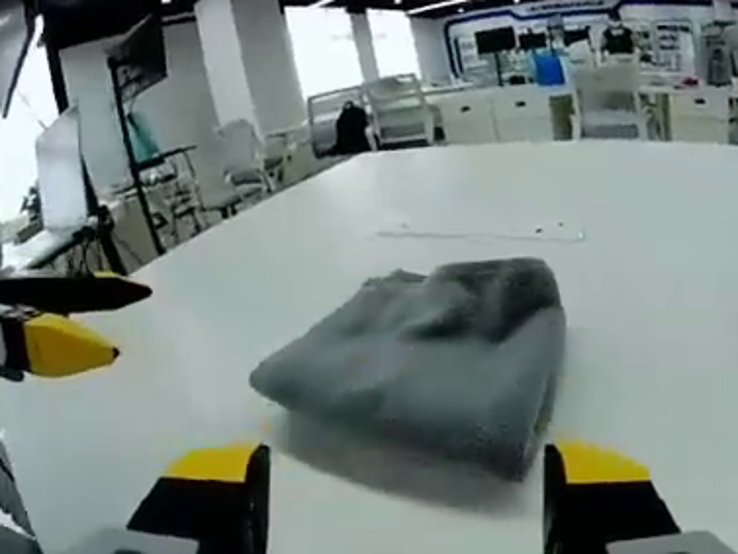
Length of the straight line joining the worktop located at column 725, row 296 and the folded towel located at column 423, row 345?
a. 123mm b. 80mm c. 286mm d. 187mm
c
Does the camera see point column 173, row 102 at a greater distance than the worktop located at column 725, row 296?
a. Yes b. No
a
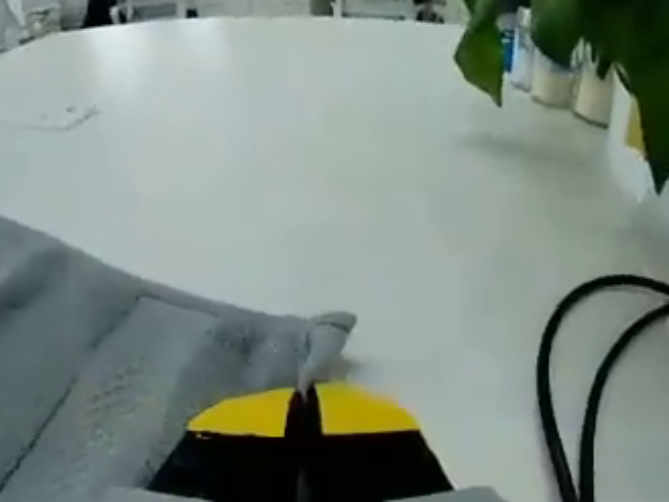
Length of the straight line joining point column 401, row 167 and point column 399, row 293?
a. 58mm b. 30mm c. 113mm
c
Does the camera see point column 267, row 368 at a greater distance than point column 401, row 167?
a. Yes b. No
b
